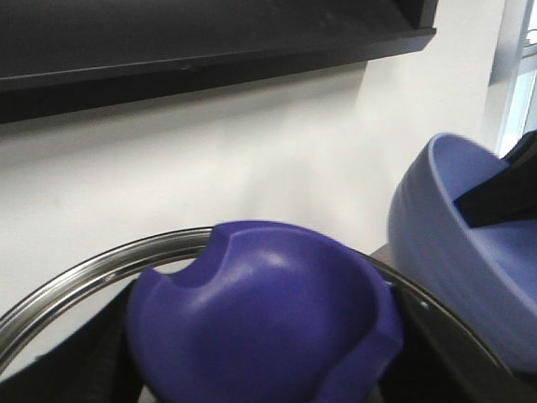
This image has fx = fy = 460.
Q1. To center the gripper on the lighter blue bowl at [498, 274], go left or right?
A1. right

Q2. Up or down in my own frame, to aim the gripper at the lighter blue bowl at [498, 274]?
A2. down

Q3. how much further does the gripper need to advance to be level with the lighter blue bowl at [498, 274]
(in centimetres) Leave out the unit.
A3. 7.0

